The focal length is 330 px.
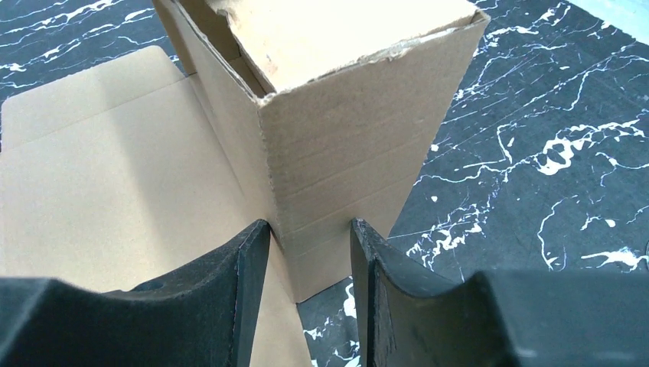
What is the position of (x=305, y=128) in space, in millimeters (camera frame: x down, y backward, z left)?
(-14, -82, 5)

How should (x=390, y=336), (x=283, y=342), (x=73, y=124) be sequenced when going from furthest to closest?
1. (x=73, y=124)
2. (x=283, y=342)
3. (x=390, y=336)

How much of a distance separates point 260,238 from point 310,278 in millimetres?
60

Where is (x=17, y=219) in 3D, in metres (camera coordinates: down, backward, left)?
(0.026, -0.268, 0.252)

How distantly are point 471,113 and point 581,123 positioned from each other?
0.301 ft

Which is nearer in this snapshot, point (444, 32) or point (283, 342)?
point (444, 32)

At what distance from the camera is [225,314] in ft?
0.289

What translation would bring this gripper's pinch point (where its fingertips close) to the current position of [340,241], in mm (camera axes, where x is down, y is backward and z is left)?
(9, -13, -15)

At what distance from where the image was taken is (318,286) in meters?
0.208

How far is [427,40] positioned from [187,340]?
0.274 ft

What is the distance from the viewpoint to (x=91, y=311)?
4.2 cm

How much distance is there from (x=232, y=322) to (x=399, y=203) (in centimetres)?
9.9

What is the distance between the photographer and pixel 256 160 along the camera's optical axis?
0.102 m

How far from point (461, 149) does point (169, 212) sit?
245 mm

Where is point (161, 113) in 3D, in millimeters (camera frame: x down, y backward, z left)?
(-71, -317, 157)

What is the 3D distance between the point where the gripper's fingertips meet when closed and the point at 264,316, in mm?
104

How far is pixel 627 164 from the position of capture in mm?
262

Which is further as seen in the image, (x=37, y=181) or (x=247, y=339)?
(x=37, y=181)

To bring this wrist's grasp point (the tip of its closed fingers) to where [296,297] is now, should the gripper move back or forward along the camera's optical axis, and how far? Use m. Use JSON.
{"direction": "forward", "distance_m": 0.056}

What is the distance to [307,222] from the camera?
0.126 metres

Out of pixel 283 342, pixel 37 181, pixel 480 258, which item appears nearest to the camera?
pixel 283 342

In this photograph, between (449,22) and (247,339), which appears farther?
(247,339)

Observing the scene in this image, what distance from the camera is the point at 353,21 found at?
0.265 ft

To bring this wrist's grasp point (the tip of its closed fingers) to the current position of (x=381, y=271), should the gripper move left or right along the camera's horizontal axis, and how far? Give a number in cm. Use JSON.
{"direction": "right", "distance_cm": 2.2}

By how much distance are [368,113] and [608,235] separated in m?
0.245

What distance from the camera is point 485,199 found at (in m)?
0.253

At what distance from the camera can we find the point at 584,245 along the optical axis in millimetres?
232
